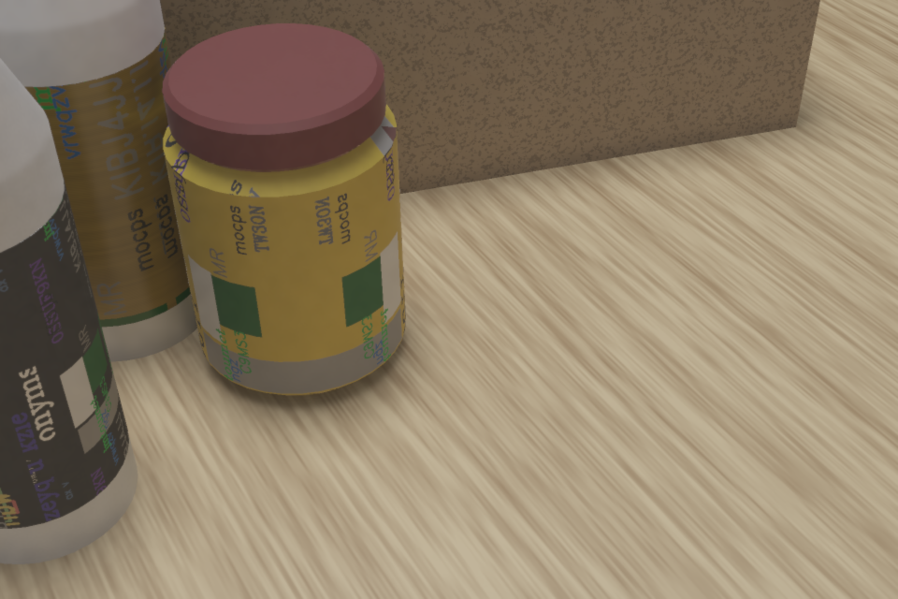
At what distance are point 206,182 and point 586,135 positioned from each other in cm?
19.2

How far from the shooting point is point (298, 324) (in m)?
0.358

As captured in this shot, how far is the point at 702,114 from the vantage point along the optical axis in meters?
0.488

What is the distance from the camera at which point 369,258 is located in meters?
0.357

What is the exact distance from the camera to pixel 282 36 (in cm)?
35.9

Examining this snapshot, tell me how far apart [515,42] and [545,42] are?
0.012m

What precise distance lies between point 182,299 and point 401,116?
110 millimetres

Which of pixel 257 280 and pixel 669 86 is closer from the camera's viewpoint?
pixel 257 280

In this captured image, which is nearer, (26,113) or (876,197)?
(26,113)

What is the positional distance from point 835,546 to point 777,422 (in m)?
0.048

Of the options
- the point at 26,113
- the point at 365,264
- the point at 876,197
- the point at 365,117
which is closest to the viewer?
the point at 26,113

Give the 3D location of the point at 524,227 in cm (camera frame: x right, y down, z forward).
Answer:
(2.8, -2.7, 45.3)

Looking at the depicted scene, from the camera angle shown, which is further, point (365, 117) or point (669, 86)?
point (669, 86)

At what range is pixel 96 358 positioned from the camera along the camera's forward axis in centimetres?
31.8

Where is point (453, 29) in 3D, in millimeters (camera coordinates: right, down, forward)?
(2, -97, 434)

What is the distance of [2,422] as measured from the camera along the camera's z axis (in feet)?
0.988

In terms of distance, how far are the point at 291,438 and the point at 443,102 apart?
0.149 m

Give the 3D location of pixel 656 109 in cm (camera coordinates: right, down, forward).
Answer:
(8.2, -7.5, 48.0)

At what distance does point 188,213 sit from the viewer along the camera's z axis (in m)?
0.347

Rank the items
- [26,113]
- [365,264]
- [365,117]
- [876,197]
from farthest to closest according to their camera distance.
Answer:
[876,197]
[365,264]
[365,117]
[26,113]

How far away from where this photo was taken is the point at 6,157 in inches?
10.55

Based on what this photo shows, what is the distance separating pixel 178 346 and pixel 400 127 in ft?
0.389

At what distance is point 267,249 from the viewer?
0.341m
